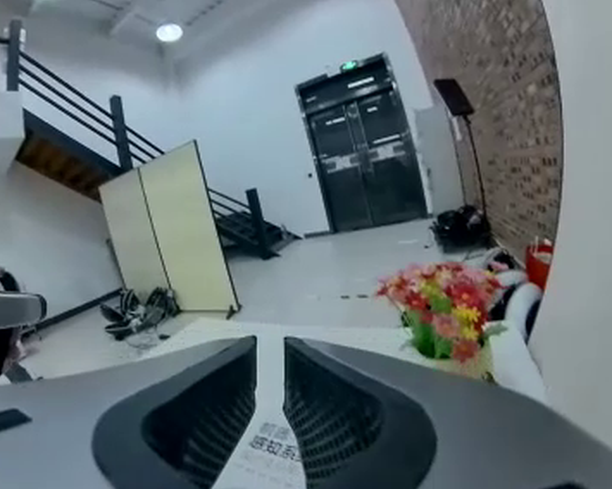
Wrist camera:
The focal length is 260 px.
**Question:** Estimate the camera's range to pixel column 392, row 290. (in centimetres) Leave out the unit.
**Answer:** 35.7

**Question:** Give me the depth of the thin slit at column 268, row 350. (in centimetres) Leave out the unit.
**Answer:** 54.9

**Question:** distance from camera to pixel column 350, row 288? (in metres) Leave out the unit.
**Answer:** 2.671

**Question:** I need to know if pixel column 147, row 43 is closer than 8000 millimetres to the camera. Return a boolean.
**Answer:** True

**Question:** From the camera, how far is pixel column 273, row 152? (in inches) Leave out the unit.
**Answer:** 210.1

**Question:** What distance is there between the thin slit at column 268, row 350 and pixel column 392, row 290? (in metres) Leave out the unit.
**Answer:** 0.324

